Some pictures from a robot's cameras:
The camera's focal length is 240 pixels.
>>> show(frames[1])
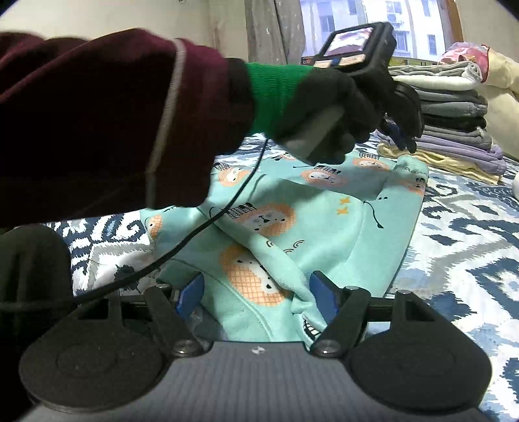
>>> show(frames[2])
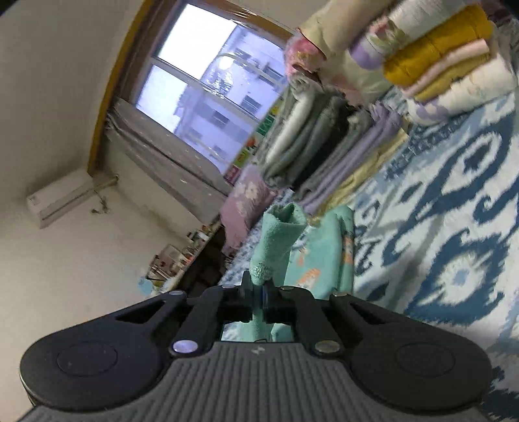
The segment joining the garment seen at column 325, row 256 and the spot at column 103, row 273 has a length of 2129 mm.
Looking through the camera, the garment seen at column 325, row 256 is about 307 mm away.
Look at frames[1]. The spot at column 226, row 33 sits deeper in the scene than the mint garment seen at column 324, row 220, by 1680 mm.
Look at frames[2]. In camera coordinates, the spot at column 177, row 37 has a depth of 1701 mm.
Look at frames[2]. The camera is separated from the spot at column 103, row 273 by 1808 mm.
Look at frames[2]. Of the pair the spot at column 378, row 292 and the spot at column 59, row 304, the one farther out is the spot at column 59, row 304.
